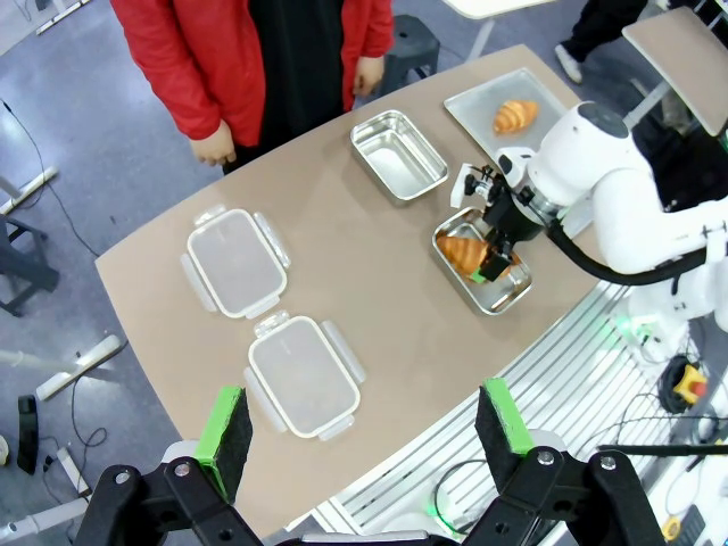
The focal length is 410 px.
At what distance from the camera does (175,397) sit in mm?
634

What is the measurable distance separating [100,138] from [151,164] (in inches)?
15.42

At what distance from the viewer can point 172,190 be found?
5.424 ft

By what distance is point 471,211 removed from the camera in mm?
742

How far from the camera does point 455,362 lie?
2.302ft

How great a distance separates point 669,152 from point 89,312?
2.990 metres

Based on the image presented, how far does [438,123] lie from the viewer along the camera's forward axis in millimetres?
844

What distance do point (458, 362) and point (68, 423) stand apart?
1.589m

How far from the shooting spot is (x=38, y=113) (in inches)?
66.97

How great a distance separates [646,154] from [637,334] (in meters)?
1.710

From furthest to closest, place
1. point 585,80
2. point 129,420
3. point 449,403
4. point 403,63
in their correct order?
point 585,80
point 403,63
point 129,420
point 449,403

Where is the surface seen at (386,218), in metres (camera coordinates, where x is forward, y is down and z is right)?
(0.763, -0.112, 0.042)

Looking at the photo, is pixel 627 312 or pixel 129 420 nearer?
pixel 627 312

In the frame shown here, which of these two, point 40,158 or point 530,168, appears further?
point 40,158

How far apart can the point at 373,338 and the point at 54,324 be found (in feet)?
5.094

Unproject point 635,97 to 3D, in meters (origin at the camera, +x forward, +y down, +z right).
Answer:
(2.179, -1.235, 1.844)

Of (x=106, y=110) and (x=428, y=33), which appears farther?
(x=106, y=110)

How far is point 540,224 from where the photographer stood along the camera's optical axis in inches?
21.11

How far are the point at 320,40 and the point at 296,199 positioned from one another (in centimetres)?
30.5

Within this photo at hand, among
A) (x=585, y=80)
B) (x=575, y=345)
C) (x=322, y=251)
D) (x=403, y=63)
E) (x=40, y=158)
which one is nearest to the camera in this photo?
(x=322, y=251)

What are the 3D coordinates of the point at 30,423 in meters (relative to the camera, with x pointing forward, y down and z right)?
(1.266, 0.617, -1.424)

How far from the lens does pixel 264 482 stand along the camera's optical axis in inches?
24.06

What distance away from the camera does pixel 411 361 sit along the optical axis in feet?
2.278
